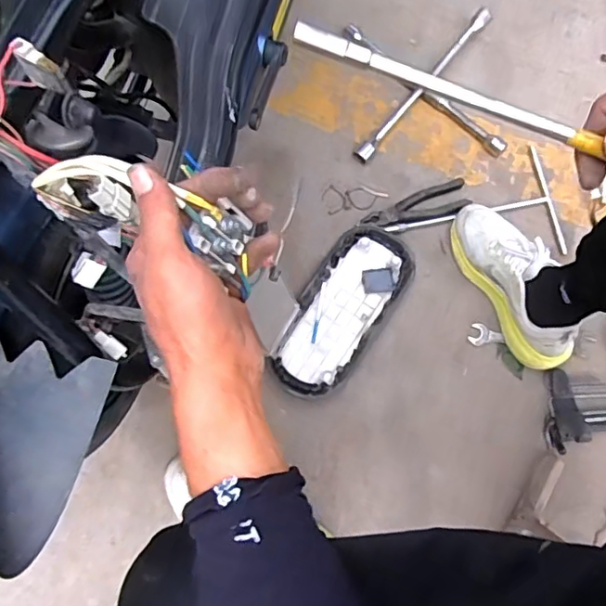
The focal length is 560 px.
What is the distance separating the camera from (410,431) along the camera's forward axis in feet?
2.702

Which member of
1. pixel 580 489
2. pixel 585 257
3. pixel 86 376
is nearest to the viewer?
pixel 86 376

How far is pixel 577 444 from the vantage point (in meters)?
0.795

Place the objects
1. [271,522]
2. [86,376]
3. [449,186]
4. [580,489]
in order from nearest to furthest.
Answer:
[271,522], [86,376], [580,489], [449,186]

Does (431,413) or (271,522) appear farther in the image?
(431,413)

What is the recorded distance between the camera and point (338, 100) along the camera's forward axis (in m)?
0.954

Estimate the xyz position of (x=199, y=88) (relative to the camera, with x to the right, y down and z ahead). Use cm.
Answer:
(-10.8, -22.7, 60.9)

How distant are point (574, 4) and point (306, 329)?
77.0 centimetres

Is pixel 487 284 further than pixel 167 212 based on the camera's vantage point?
Yes

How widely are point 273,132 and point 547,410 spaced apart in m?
0.612

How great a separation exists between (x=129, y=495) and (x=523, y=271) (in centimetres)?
65.4

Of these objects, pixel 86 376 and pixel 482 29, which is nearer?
pixel 86 376

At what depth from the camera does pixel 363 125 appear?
3.120 ft

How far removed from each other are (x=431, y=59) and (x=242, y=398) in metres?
0.876

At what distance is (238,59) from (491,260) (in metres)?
0.444

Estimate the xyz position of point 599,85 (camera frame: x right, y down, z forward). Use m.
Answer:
(0.520, -0.381, 0.959)

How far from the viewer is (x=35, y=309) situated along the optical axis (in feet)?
1.350

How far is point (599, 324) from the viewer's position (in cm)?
83.7

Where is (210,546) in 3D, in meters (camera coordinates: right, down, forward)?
(-0.048, 0.128, 0.297)

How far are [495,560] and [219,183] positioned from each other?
349mm

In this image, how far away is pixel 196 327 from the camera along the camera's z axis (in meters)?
0.303

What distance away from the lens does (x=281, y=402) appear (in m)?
0.834

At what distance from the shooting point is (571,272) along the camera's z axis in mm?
702
